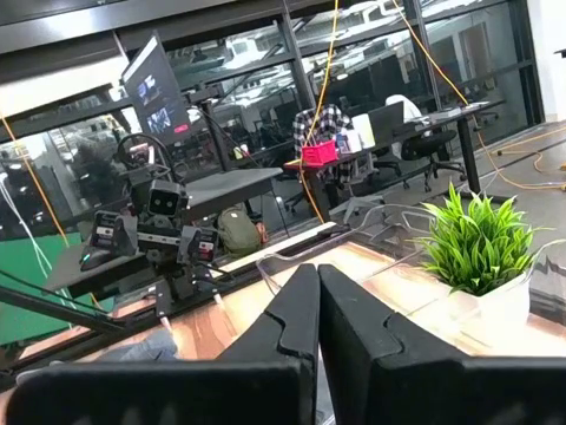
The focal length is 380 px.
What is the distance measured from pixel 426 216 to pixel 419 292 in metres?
0.111

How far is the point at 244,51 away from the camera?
3631 mm

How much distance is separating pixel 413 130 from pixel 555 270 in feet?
7.995

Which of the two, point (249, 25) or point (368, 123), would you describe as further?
point (249, 25)

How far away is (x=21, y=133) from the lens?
3146 millimetres

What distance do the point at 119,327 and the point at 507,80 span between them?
16.707 ft

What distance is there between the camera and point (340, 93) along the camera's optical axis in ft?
12.789

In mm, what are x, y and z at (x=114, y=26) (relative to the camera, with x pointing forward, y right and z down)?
(3105, -1374, -1518)

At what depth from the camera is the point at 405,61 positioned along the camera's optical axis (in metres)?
4.053

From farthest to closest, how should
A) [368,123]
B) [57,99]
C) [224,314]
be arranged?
[57,99] → [368,123] → [224,314]

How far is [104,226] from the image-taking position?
555 millimetres

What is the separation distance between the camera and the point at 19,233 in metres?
3.236

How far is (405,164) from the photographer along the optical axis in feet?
13.224

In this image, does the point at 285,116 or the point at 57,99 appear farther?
the point at 285,116

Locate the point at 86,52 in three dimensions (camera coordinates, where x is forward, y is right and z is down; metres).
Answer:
(3.151, -1.628, -1.325)

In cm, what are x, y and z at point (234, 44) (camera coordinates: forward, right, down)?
(359.9, -46.2, -158.7)

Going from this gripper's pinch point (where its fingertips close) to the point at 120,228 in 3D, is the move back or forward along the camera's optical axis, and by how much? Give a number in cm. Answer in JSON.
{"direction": "forward", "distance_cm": 44.1}

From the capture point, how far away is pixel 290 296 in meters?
0.082

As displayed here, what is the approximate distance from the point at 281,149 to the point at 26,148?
7.264ft

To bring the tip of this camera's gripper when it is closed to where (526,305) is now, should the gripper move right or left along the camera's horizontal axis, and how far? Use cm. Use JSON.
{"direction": "right", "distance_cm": 24.8}

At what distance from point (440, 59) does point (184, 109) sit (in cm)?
387.9

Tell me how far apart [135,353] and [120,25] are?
3.300 metres

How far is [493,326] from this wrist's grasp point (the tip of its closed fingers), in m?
0.373

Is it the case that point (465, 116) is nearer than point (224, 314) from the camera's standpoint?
No

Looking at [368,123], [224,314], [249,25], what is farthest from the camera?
[249,25]

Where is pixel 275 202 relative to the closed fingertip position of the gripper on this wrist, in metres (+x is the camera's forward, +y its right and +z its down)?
(3.585, -0.084, -0.116)

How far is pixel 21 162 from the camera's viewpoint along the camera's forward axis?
3172mm
